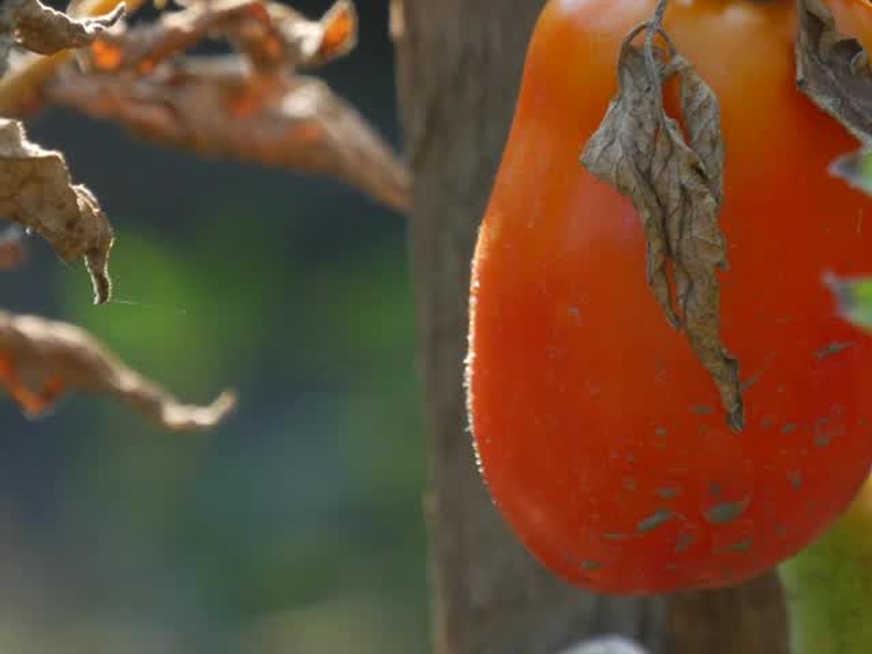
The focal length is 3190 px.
What depth does the camera see the dried sepal near x=673, y=195 at?
A: 36.0 centimeters
B: 19.4 centimeters
Answer: A
What is the length of the dried sepal near x=673, y=195 at its widest or tallest, whichever is longer?
A: 8.3 centimeters
B: 2.5 centimeters
C: 4.6 centimeters
Answer: C
